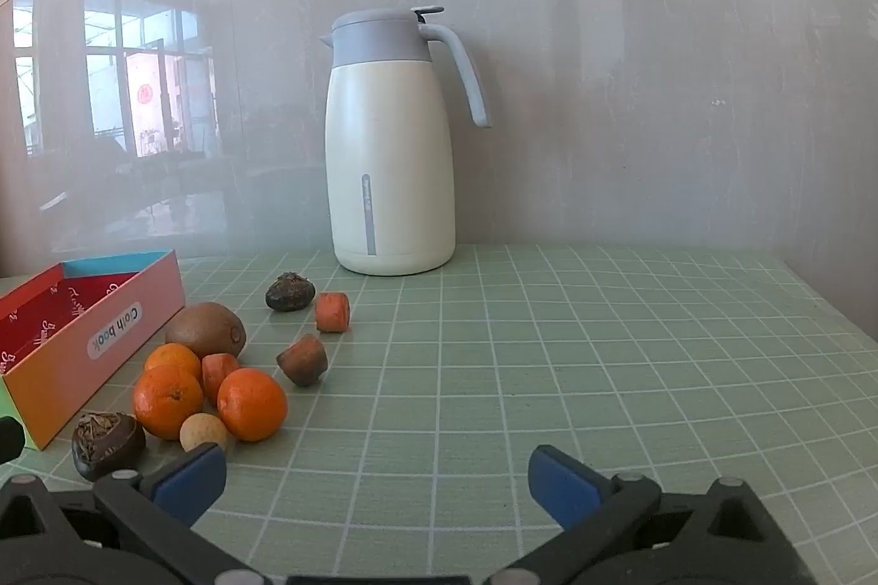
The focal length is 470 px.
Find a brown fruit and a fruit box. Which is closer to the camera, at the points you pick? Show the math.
Brown fruit: at (304, 360), depth ~ 28.4 cm
Fruit box: at (39, 351), depth ~ 24.3 cm
Depths: 24.3 < 28.4
Closer to the camera: fruit box
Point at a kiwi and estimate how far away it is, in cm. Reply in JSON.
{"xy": [206, 329], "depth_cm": 30.2}
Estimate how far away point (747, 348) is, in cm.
28.5
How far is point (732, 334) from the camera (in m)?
0.31
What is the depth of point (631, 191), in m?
0.50
